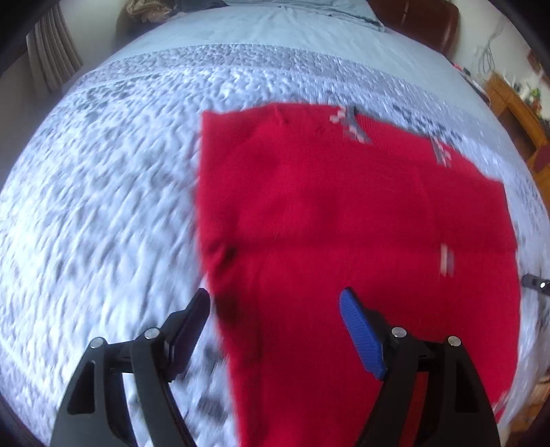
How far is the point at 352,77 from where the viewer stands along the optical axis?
0.31 metres

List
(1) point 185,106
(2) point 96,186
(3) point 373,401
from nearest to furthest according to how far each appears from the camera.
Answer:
(3) point 373,401, (2) point 96,186, (1) point 185,106

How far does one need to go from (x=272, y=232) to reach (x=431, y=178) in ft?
0.71

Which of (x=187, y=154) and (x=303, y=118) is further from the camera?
(x=303, y=118)

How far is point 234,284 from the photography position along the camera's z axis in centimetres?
13.5

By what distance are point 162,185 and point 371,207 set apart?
0.18 metres

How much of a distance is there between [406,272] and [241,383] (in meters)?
0.15

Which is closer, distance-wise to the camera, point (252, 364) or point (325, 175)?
point (252, 364)

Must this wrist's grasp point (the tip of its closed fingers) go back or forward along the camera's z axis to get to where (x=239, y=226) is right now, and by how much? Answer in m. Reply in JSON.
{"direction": "forward", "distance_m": 0.021}

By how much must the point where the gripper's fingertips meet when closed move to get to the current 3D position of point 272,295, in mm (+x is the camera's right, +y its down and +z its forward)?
(-1, 5, 4)

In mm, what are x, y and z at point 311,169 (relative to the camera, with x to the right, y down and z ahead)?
(33, -58, 180)

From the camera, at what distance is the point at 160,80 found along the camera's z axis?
0.782 ft

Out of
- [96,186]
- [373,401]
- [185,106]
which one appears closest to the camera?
[373,401]

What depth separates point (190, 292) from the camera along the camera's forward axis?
133 millimetres

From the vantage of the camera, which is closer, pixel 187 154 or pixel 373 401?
pixel 373 401

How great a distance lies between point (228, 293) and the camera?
0.13 meters

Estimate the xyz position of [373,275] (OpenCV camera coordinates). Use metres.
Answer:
(0.076, 0.032, 0.148)

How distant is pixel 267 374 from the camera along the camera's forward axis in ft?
0.36

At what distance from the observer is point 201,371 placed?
0.357 ft

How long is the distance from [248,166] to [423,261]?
0.18 meters

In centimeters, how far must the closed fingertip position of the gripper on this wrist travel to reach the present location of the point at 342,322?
5.4

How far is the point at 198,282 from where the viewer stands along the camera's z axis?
0.14 m

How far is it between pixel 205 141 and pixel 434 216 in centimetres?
24.5

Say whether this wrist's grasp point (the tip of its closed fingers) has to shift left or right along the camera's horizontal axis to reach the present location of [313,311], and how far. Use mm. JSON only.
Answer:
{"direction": "right", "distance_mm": 26}

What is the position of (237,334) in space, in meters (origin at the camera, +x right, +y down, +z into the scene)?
(-0.023, 0.063, 0.120)

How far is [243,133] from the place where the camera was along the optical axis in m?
0.19

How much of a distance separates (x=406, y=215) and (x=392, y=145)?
0.12 meters
